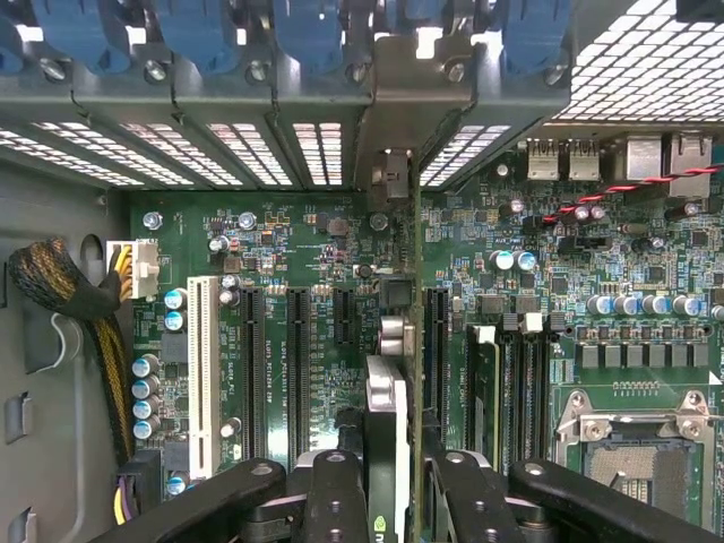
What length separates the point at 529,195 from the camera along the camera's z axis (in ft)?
0.662

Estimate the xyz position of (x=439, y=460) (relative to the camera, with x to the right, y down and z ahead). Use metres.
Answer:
(0.018, 0.043, 0.103)

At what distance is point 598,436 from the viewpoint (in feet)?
0.664

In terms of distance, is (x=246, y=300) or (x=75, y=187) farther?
(x=246, y=300)

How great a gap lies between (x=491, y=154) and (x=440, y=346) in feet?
0.305

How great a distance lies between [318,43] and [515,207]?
13.4 centimetres

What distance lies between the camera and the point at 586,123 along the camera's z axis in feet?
0.546

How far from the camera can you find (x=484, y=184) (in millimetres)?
202

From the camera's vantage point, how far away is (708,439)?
208mm

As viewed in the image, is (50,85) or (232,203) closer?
(50,85)

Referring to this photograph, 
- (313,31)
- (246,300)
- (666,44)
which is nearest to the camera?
(313,31)

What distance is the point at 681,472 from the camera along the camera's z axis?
0.207m

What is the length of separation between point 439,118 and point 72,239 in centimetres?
14.5

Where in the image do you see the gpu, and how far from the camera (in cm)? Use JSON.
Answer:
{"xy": [385, 436], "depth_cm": 12.2}

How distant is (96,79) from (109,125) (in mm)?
18

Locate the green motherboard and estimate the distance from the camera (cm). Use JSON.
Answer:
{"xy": [543, 307], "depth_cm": 20.4}

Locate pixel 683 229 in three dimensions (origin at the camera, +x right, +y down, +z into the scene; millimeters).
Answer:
(151, -22, 206)

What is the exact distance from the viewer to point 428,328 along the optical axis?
200 millimetres

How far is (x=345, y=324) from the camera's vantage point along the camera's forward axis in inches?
7.84
